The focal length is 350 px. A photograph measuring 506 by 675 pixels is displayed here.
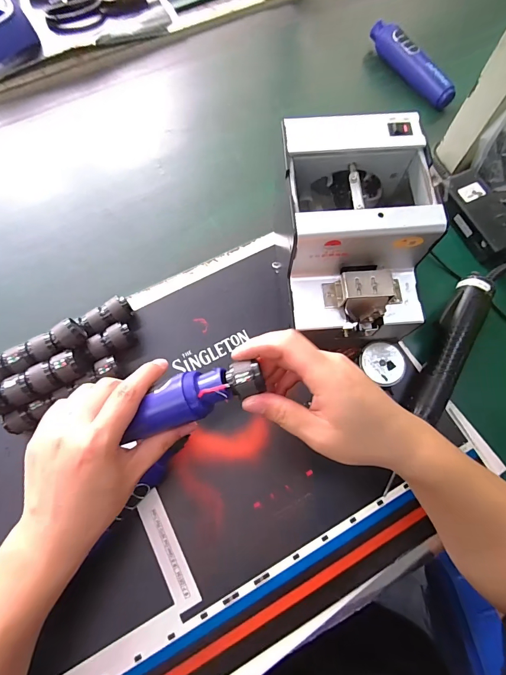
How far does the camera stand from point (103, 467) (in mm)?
252

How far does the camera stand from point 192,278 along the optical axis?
0.427 m

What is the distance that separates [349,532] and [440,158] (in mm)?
475

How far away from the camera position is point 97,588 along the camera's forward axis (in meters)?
0.329

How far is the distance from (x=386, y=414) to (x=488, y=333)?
9.60 inches

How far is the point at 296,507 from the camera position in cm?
34.8

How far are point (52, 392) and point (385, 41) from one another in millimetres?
668

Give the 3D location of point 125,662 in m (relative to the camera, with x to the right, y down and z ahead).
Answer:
(-0.112, 0.287, 0.307)

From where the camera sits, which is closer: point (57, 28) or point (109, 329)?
point (109, 329)

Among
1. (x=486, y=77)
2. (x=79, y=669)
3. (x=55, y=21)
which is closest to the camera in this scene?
(x=79, y=669)

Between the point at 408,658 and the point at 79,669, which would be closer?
the point at 79,669

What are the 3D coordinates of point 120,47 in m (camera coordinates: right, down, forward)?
(-0.212, -0.465, 0.558)

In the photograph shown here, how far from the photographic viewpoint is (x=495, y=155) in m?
0.410

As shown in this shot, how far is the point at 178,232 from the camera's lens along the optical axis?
0.468m

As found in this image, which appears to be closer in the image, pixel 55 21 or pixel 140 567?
pixel 140 567

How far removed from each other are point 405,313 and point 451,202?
7.91 inches

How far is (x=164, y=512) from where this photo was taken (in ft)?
1.137

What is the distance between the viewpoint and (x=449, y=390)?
356 mm

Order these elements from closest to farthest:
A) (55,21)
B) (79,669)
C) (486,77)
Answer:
(79,669), (486,77), (55,21)

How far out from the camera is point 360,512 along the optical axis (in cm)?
34.5

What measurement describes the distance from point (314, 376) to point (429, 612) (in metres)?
0.471

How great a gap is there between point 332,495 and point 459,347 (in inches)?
8.00

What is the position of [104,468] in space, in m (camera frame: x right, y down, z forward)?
(-0.108, 0.095, 0.253)
